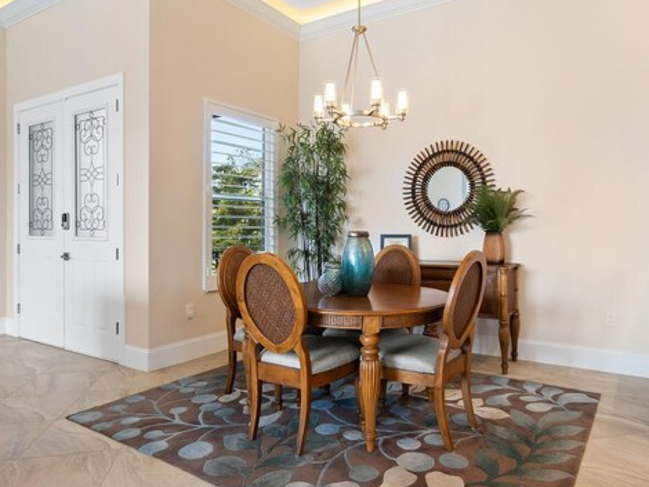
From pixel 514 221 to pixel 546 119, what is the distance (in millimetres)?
896

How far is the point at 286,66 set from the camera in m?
5.12

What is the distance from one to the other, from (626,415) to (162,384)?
3062mm

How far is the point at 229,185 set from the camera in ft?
14.8

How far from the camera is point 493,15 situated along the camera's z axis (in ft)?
13.2

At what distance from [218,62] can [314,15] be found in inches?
56.5

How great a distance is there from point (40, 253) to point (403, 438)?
4010 millimetres

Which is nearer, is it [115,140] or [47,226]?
[115,140]

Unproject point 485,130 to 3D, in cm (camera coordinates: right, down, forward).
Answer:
(145, -102, 411)

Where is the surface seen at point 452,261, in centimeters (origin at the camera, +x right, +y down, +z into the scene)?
(116, 16, 421)

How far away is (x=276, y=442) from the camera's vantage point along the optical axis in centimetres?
253

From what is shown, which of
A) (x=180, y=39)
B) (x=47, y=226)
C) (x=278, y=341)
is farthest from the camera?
(x=47, y=226)

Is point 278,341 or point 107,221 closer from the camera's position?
point 278,341

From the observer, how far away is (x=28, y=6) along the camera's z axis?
4696 millimetres

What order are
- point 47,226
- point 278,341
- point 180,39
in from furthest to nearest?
point 47,226
point 180,39
point 278,341

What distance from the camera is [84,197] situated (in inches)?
173

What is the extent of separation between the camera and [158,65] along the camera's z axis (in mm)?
3812

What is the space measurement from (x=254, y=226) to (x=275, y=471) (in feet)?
9.39

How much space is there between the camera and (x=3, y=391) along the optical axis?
3.46 meters

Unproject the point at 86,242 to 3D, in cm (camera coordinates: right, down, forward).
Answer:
(-209, -2, 433)

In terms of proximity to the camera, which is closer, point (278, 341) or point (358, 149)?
point (278, 341)

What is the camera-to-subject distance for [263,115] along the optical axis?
483cm

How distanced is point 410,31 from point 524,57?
1.16 metres
